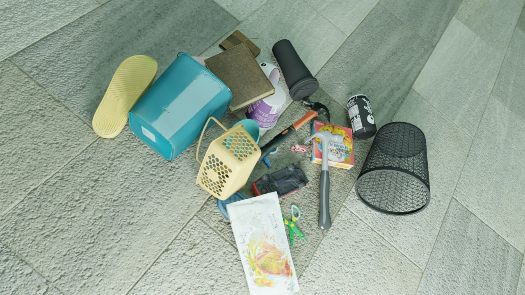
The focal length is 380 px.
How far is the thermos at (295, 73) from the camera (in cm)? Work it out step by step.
Edge pixels: (280, 40), (308, 96)
Actual size across the view ≈ 22.0 cm
Size in pixels = √((308 - 280)² + (96 - 40)²) = 63 px
Depth = focal length · actual size / size in pixels = 380 · 22.0 / 63 = 132.7 cm
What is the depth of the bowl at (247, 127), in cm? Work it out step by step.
Edge pixels: (233, 124), (258, 142)
Actual size across the view ≈ 9.2 cm
Size in pixels = √((258 - 233)² + (142 - 124)²) = 31 px
Depth = focal length · actual size / size in pixels = 380 · 9.2 / 31 = 112.8 cm
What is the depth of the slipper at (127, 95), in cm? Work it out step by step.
Edge pixels: (148, 56), (97, 134)
Actual size across the view ≈ 26.4 cm
Size in pixels = √((148 - 97)² + (134 - 56)²) = 93 px
Depth = focal length · actual size / size in pixels = 380 · 26.4 / 93 = 107.9 cm
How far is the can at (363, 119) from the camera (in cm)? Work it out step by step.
Edge pixels: (355, 94), (367, 138)
Actual size across the view ≈ 16.2 cm
Size in pixels = √((367 - 355)² + (138 - 94)²) = 46 px
Depth = focal length · actual size / size in pixels = 380 · 16.2 / 46 = 133.8 cm
